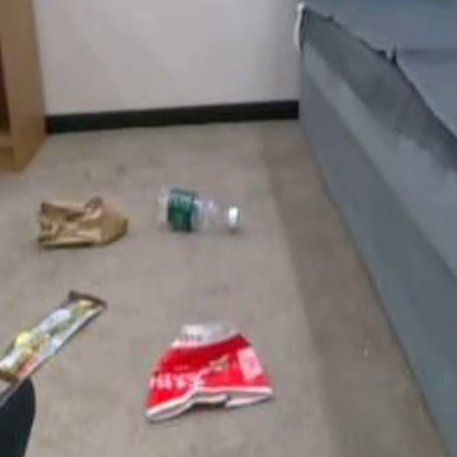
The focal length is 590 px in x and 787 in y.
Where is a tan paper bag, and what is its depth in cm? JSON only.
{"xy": [80, 223], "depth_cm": 116.3}
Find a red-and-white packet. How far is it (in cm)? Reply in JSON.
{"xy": [208, 374], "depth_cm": 77.5}
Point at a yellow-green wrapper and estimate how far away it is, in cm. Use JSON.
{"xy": [51, 333], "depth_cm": 90.0}
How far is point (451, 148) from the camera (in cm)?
55.7
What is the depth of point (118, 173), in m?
1.51
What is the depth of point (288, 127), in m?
1.78
